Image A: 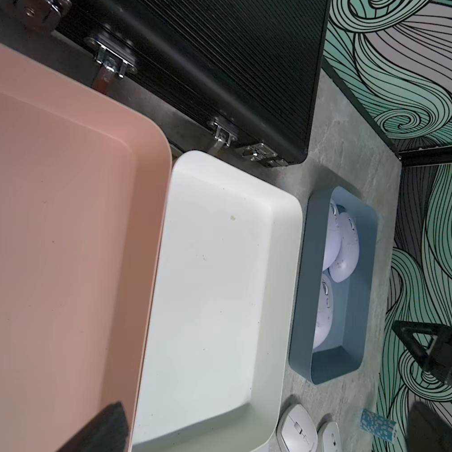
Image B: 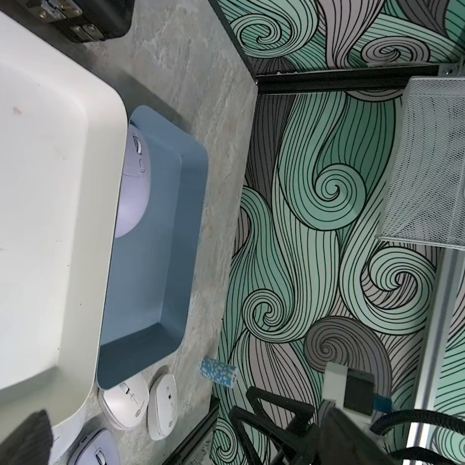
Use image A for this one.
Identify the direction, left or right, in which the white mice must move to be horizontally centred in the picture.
left

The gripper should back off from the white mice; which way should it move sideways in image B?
right

